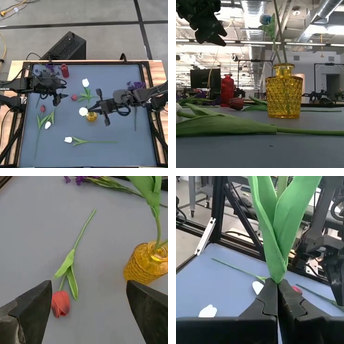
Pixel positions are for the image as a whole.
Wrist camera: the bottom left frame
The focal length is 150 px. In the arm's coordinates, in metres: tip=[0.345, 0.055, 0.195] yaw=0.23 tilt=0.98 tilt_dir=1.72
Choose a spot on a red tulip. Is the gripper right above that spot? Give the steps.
Red tulip: pixel (60, 304)
Where the gripper would land: (68, 337)
Gap right in the picture ≈ -0.017 m
Gap up in the picture ≈ 0.048 m
Picture right, in the arm's axes = (cos(yaw), sin(yaw)) = (cos(0.23), sin(0.23)) = (0.974, 0.228)
Picture up, in the arm's axes = (-sin(yaw), cos(yaw)) = (-0.228, 0.974)
Move = gap right × picture right + gap up × picture up = -0.017 × (0.974, 0.228) + 0.048 × (-0.228, 0.974) = (-0.028, 0.043) m
Goal = tip + move = (0.345, 0.055) + (-0.028, 0.043) = (0.317, 0.098) m
Length of the move = √((-0.028)² + 0.043²) = 0.051 m
Lined up (within 0.02 m)? 0.051 ≥ 0.02, so no
